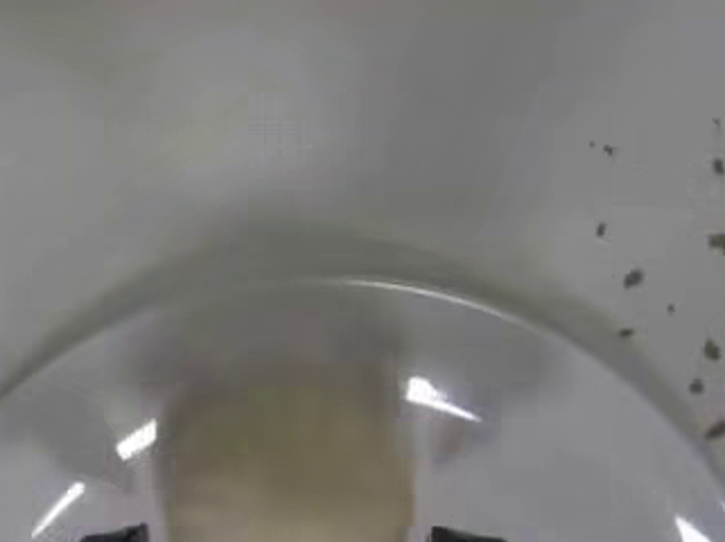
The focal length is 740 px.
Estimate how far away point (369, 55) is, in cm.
25.1
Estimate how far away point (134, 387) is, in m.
0.23
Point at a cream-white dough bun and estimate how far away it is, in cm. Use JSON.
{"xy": [281, 493], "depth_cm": 23.8}
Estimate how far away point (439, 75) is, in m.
0.25
